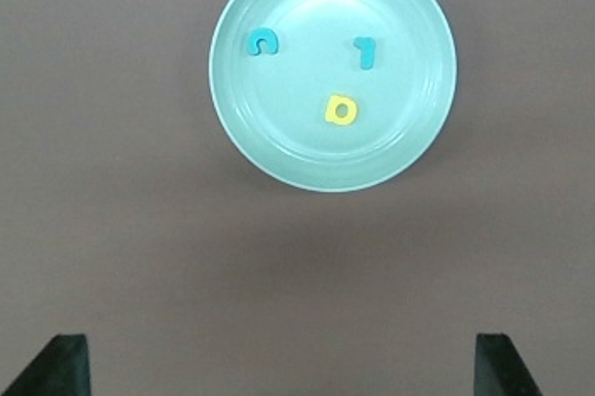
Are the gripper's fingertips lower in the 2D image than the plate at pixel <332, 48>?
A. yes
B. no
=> A. yes
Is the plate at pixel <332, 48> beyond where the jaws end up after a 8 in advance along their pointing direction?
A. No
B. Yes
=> B. Yes
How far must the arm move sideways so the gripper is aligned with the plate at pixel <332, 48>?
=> right 1.6 cm
